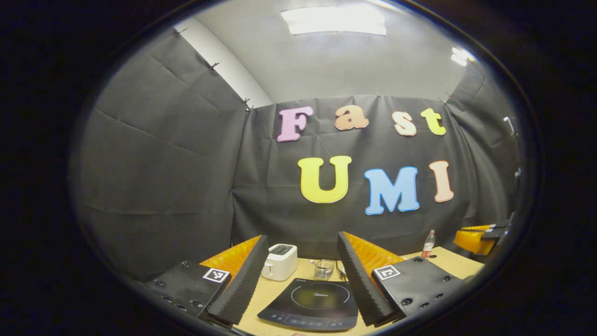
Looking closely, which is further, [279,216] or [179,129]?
[279,216]

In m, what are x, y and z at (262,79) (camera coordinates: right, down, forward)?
(-0.683, -1.918, 2.255)

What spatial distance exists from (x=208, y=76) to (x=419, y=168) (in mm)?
1760

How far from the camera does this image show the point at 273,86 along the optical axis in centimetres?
246.5

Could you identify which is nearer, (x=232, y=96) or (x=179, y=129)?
(x=179, y=129)

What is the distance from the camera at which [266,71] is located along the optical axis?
6.688 ft

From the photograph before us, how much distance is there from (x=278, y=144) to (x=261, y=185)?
1.291 ft

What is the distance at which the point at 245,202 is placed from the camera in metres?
1.111

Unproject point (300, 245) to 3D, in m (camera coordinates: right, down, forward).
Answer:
(0.008, 0.586, 0.905)

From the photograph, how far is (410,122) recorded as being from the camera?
0.910 meters

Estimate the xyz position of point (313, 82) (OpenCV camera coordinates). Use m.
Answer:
(0.273, -1.837, 2.312)

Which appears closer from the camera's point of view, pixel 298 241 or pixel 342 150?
pixel 298 241

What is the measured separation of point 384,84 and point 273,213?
2922 millimetres

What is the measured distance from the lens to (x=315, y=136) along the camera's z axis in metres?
1.129

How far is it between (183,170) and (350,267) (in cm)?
92.3

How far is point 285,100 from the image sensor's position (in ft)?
9.492

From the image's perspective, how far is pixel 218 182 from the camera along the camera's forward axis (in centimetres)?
96.6

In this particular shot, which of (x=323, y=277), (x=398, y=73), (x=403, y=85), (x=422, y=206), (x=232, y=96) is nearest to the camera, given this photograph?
(x=323, y=277)

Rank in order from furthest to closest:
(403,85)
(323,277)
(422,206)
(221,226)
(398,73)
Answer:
(403,85) → (398,73) → (221,226) → (422,206) → (323,277)

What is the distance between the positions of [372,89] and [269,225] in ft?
9.752

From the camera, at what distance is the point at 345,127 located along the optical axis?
107.2 cm

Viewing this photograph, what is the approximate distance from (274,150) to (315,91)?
2.145 m

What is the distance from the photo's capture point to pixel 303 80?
228.2 cm
